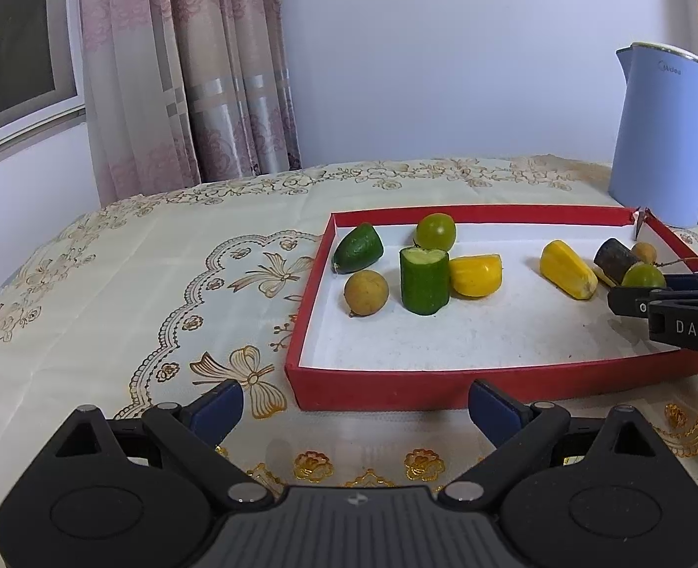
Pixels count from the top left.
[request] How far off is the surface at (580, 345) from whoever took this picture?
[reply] 0.201 m.
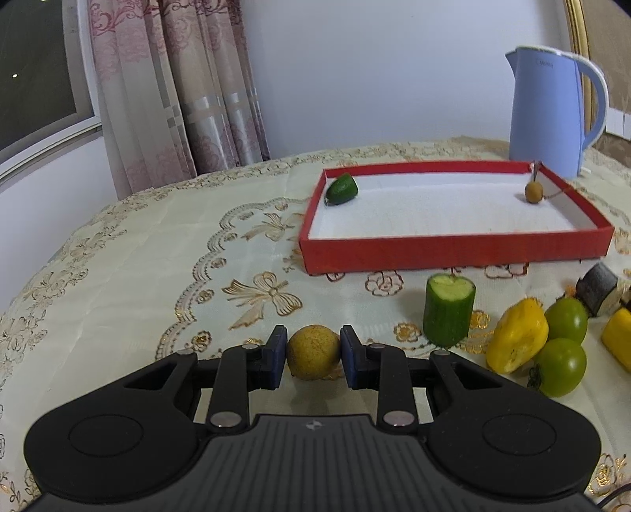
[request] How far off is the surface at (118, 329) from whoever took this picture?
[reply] 0.228 m.
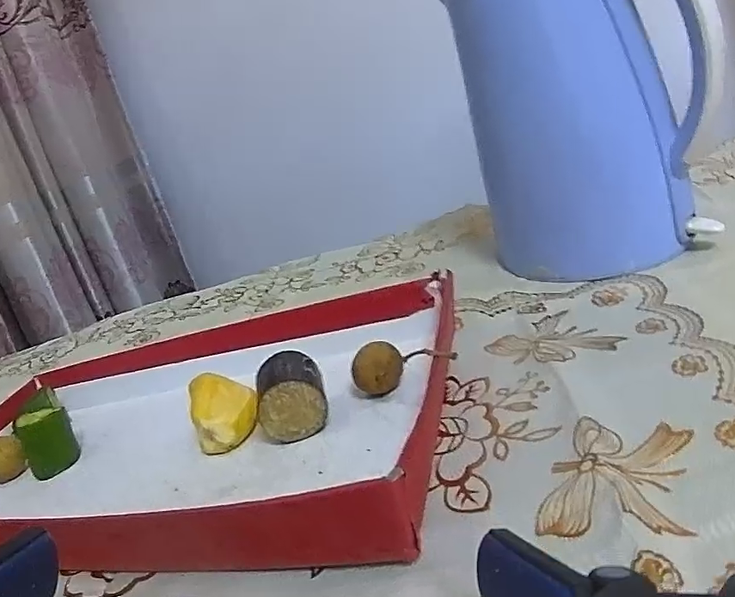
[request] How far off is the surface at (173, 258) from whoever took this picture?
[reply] 1.392 m.
